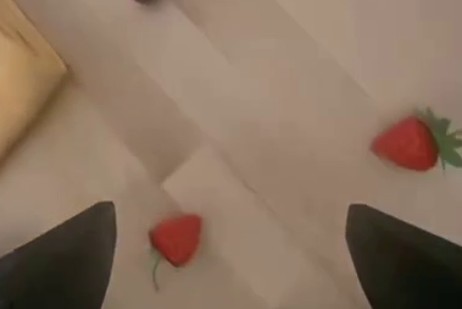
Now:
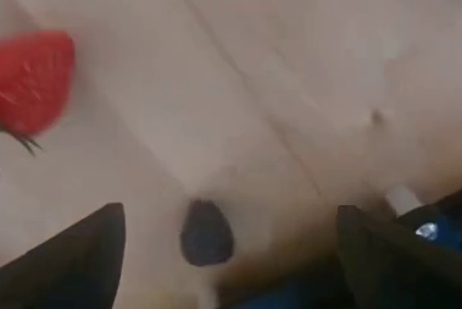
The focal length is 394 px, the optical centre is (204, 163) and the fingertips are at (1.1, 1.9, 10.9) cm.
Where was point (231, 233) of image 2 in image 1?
out of view
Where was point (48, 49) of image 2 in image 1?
[188, 223]
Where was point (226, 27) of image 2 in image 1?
[278, 205]
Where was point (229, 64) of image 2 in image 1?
[283, 225]
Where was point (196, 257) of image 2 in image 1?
out of view
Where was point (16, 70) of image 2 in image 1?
[174, 231]
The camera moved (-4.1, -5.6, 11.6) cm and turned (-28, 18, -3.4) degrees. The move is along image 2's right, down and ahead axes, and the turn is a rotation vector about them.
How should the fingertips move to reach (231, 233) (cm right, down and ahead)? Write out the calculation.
In image 1: out of view, so can't triangulate
Depth ~ 19.4 cm
Right of the camera = (x - centre x) * depth / focal length = (231 - 204) * 19.4 / 394 = 1.3 cm
Down from the camera = (y - centre y) * depth / focal length = (233 - 163) * 19.4 / 394 = 3.4 cm
Offset = (right, down, depth) - fingertips = (1.3, 3.4, 19.4) - (1.1, 1.9, 10.9) = (0.2, 1.5, 8.5) cm
Between the fingers? no
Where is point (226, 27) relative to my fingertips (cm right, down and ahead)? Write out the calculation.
In image 1: (278, 205)
Lens distortion: small
With the camera's turn undone = (278, 205) rotated by (28, -18, 3.4) degrees = (155, 4)
Disparity in x = 155 - 226 = -71 px
Pixels from centre = 155 - 204 = -49 px
Depth = (focal length * move right - pixels from centre * move ahead) / disparity = (394 * (-4.1) - (-49) * 11.6) / (-71) = (-1615.4 - (-568.4)) / (-71) = -1047 / (-71) = 14.7 cm
Right of the camera = (x - centre x) * depth / focal length = (226 - 204) * 14.7 / 394 = 0.8 cm
Down from the camera = (y - centre y) * depth / focal length = (27 - 163) * 14.7 / 394 = -5.1 cm
Offset = (right, down, depth) - fingertips = (0.8, -5.1, 14.7) - (1.1, 1.9, 10.9) = (-0.3, -7.0, 3.8) cm
Between the fingers? no
